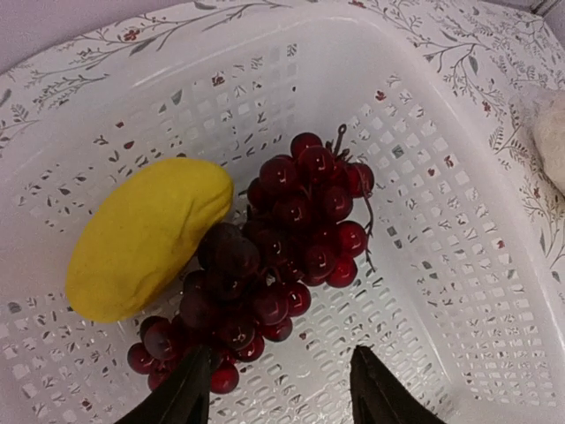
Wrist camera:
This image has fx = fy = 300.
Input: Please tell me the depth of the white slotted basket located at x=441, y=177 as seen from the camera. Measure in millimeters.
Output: 145
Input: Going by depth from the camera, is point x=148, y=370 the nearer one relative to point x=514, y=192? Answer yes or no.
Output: No.
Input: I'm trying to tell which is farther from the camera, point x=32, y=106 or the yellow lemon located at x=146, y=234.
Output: point x=32, y=106
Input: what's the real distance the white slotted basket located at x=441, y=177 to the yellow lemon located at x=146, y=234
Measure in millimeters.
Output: 153
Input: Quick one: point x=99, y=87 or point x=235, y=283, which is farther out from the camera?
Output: point x=235, y=283
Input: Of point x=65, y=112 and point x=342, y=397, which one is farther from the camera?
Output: point x=342, y=397
